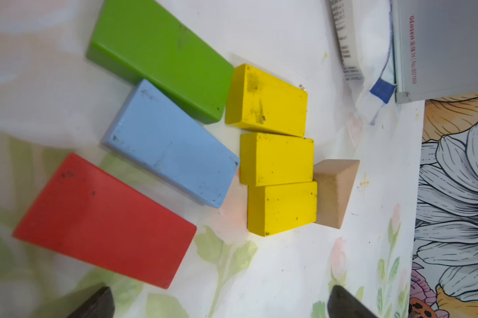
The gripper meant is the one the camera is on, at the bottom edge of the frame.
How should the jaws travel relative to themselves to get to the tan triangle at pixel [333, 172], in cm? Round it. right 8 centimetres / up 2 centimetres / forward 9 centimetres
Moving forward 2.9 centimetres along where it's aimed, does the hand stay short of the green block at pixel [142, 45]? True or false? true
Lining up with the green block at pixel [142, 45] — what's the left/right and up/down move for the gripper, in cm? Round it. left 3 centimetres / up 9 centimetres
